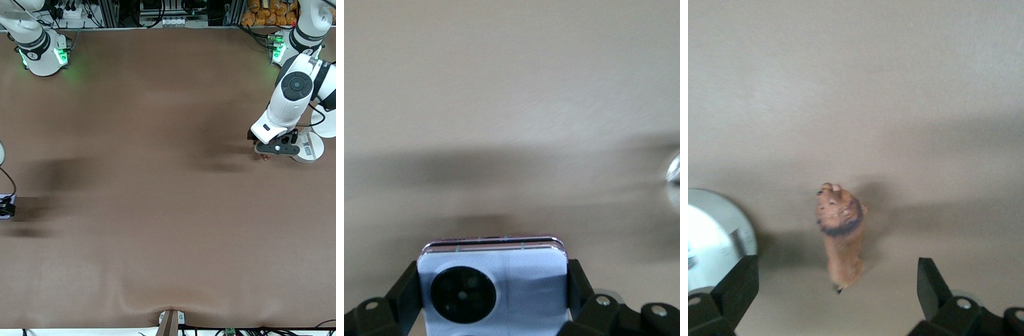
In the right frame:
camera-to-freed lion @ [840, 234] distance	19.9 cm
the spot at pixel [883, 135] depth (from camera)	24.1 cm
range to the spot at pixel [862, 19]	22.2 cm
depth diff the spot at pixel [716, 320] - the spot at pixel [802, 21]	-14.1 cm
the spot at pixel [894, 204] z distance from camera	25.3 cm
